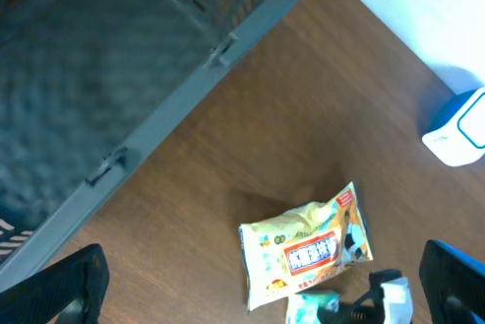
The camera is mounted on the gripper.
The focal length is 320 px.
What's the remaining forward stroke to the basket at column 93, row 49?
37.1 cm

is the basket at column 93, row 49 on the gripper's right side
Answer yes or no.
no

